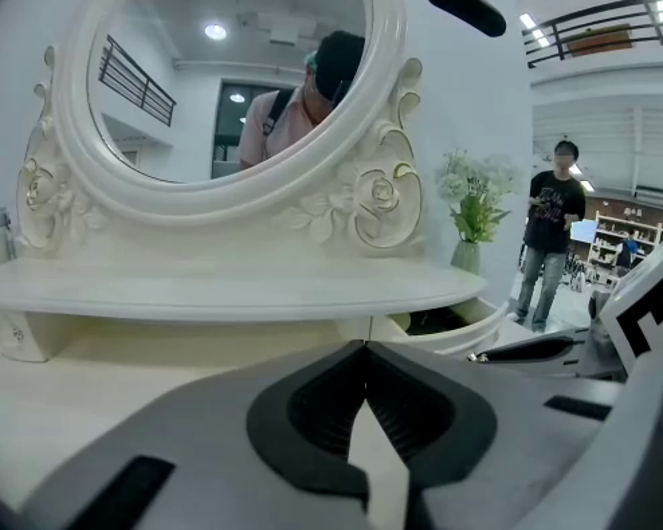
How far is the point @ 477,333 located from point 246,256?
about 275 mm
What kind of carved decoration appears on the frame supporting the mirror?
Roses, leaves and scrolls
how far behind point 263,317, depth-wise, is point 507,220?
about 304 mm
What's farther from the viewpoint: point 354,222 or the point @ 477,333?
point 354,222
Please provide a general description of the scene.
A gripper is positioned before a white, ornately carved dressing table with a mirror, in which a person wearing a dark cap is reflected. To the right are flowers and, farther back, a person in a black T-shirt and jeans standing in a bright indoor space. Shelves and an upper-level railing are also visible in the background.
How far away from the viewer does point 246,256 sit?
about 255 mm
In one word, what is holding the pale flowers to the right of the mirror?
Vase
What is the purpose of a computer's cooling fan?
To remove heat from components
